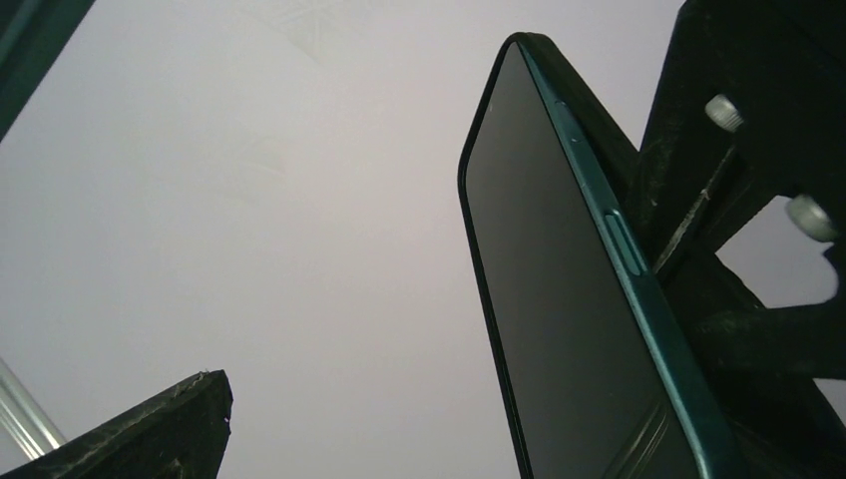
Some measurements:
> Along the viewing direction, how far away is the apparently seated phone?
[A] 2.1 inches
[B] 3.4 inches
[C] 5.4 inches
B
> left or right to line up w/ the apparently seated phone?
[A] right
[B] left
A
